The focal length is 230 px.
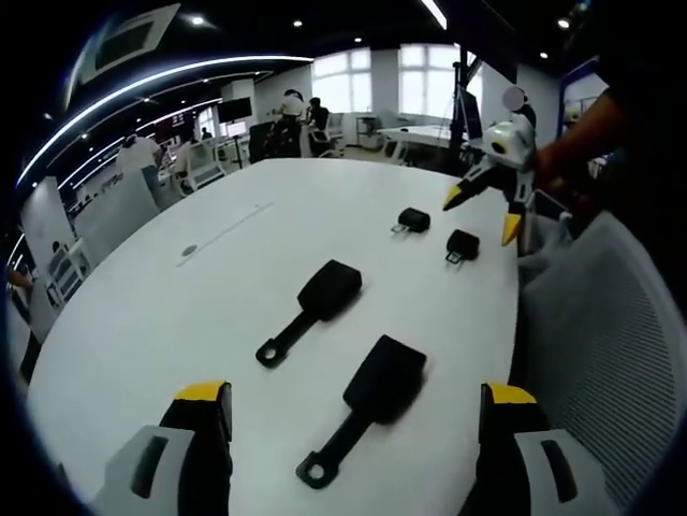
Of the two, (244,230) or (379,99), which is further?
(379,99)

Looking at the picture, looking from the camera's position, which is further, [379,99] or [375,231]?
[379,99]

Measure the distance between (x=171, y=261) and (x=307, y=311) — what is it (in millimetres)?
372

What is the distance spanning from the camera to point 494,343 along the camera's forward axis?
22.2 centimetres

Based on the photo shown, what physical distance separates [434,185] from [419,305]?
0.46 meters

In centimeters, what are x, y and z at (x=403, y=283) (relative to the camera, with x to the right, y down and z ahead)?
(6.5, 1.1, 30.3)

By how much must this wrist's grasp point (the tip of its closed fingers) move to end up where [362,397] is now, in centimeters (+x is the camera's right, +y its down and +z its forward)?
(0.2, 4.3, 5.5)

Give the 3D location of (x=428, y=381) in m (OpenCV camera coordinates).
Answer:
(0.073, 0.105, 0.200)

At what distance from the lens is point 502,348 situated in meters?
0.21

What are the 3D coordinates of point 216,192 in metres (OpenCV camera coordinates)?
(-0.515, -0.303, 0.689)

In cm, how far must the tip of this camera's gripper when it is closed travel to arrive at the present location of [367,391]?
6.9

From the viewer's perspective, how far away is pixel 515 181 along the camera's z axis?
0.892 ft

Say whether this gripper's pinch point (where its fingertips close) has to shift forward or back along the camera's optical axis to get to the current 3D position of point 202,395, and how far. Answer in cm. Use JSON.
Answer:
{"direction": "back", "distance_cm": 4.4}

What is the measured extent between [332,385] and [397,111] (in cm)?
493.5

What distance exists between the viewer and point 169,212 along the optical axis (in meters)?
0.64

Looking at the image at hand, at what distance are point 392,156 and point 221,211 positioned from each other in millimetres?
2022

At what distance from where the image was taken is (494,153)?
26.2 centimetres

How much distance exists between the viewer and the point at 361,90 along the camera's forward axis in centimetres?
371.6

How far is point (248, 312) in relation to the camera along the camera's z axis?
274 mm

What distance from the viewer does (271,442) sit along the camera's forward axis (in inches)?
6.17

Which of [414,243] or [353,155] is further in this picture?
[353,155]

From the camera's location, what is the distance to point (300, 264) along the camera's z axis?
342 mm

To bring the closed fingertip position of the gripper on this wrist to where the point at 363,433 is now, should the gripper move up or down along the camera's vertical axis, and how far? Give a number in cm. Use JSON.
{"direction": "down", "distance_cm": 8.1}

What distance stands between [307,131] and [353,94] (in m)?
1.79

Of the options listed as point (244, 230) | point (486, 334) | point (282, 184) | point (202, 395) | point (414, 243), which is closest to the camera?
point (202, 395)

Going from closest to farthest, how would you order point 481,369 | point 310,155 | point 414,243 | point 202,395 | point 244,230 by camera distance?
point 202,395 < point 481,369 < point 414,243 < point 244,230 < point 310,155

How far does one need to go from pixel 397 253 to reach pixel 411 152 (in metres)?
2.31
